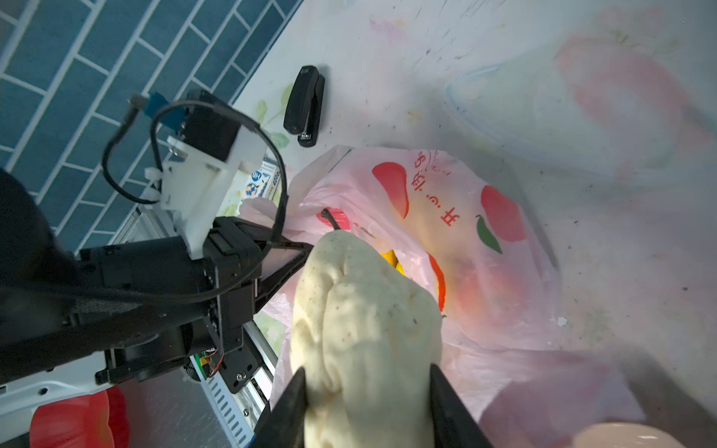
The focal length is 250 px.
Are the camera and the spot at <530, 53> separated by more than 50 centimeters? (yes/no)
No
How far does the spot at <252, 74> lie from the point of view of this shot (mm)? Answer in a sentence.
The spot at <252, 74> has a depth from the camera of 501 millimeters.
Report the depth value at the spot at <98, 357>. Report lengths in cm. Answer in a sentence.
Relative to the camera, the spot at <98, 357> sits at a depth of 25.9 centimeters.
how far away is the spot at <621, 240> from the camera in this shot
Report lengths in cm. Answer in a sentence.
The camera sees the spot at <621, 240> at a depth of 26.1 centimeters.
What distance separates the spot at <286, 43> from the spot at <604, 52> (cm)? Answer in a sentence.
The segment joining the spot at <286, 43> and the spot at <604, 52> has a length of 44.5 centimeters.
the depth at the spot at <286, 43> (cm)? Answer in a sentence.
Looking through the camera, the spot at <286, 43> is about 43.3 centimeters away.
